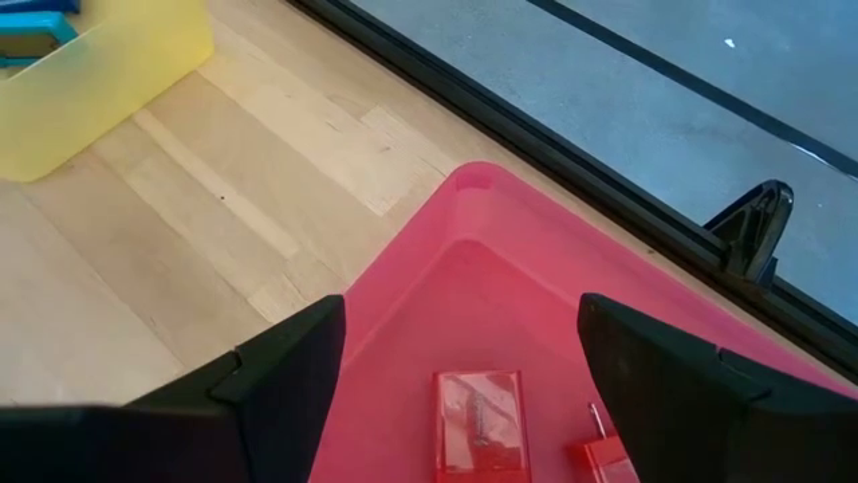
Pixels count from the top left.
> In which direction and by how much should the end effector translate sideways to align with the metal prong?
right: 8.3 centimeters
> L/R offset to the yellow tray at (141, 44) from the tips?
left: 20.0 centimeters
> How far does the hand have to reach forward to get level with the metal prong?
8.8 centimeters
> How far should the fingers shift up or down, in the wrist frame, to be in line with the yellow tray?
up: 7.7 centimeters
> If I want the jaws centered on the metal prong vertically in the wrist view, how far up or down do I go?
down: 12.2 centimeters
